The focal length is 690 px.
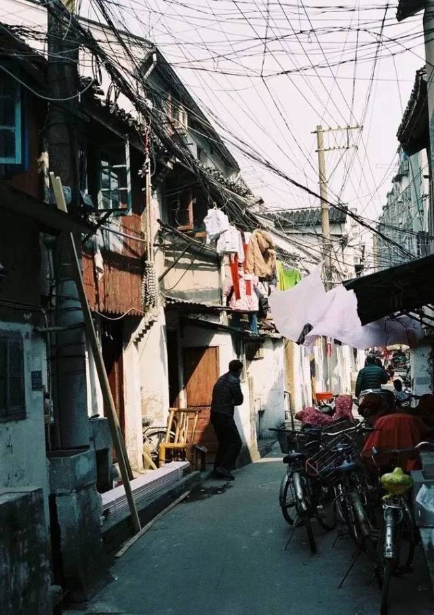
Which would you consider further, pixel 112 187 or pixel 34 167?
pixel 112 187

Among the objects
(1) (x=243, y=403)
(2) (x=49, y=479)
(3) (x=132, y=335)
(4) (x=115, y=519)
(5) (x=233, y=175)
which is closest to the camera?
(2) (x=49, y=479)

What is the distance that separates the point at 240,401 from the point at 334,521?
15.4 ft

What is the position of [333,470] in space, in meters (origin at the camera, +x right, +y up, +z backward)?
(1.26, -1.77, -7.45)

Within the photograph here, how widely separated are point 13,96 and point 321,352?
29.4m

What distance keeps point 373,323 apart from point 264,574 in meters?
6.29

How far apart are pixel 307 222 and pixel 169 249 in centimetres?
2352

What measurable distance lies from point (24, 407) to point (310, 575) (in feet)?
10.8

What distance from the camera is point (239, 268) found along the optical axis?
16484mm

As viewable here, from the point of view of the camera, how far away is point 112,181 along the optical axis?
1170 cm

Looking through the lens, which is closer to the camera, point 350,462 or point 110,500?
point 350,462

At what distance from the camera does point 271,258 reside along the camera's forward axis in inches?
671

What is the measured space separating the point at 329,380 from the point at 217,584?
3105cm

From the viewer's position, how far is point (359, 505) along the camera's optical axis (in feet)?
21.8

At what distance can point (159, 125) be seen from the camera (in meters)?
11.4

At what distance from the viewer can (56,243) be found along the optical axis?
7.86 m

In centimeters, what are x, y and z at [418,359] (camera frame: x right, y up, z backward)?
(510, -132, -1741)

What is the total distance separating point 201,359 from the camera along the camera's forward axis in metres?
16.0

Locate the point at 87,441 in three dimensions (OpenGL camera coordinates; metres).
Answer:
(-1.36, -1.40, -7.21)

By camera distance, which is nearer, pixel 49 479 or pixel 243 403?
pixel 49 479

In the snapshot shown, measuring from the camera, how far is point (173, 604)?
625 cm

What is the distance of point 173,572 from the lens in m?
7.18

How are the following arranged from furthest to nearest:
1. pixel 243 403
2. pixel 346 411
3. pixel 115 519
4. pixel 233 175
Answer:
pixel 233 175, pixel 243 403, pixel 346 411, pixel 115 519
